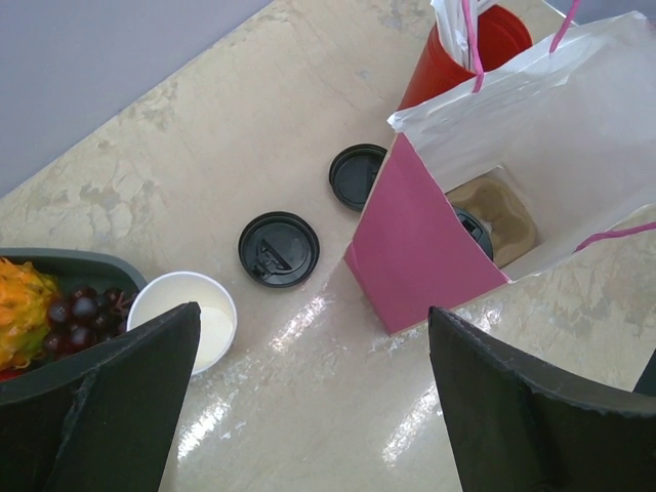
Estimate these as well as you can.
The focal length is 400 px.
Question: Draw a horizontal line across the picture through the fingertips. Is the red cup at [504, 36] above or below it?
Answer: above

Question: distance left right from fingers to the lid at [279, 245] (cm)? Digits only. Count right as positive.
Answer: -5.5

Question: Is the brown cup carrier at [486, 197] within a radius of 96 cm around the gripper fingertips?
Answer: yep

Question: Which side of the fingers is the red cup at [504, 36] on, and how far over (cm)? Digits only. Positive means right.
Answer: 20.1

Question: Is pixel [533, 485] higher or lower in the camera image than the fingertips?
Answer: lower

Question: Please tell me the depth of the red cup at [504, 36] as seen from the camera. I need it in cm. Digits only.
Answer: 44.0

